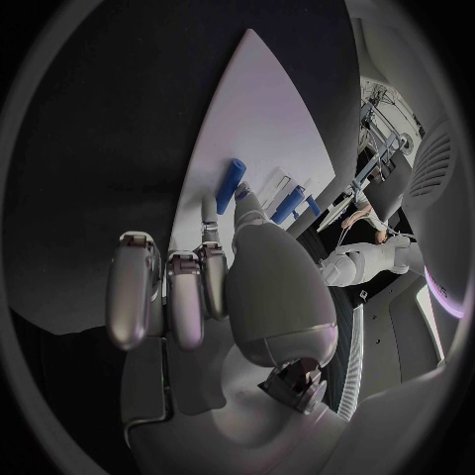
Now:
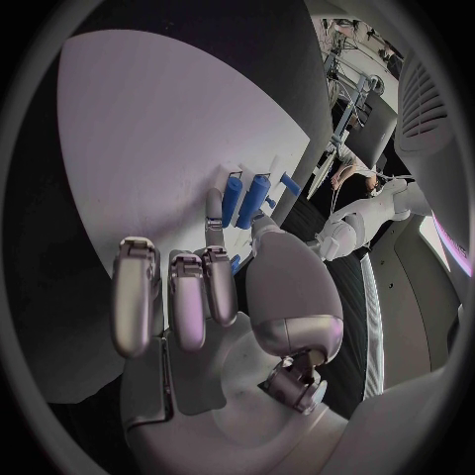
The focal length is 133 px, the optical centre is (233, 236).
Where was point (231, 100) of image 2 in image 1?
[299, 128]
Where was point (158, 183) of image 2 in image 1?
[246, 158]
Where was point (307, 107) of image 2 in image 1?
[339, 149]
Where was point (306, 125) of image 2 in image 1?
[335, 162]
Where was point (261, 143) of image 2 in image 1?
[304, 164]
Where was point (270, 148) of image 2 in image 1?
[308, 171]
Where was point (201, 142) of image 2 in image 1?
[276, 146]
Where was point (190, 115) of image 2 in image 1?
[279, 127]
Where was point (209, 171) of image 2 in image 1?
[271, 168]
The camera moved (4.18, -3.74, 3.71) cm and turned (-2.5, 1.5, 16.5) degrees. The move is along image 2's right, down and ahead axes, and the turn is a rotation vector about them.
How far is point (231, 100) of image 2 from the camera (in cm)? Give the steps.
In image 1: (299, 128)
Lens distortion: too large to triangulate
Depth ≈ 8.0 cm
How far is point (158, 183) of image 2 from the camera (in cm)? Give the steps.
In image 1: (246, 158)
Lens distortion: too large to triangulate
Depth ≈ 8.0 cm
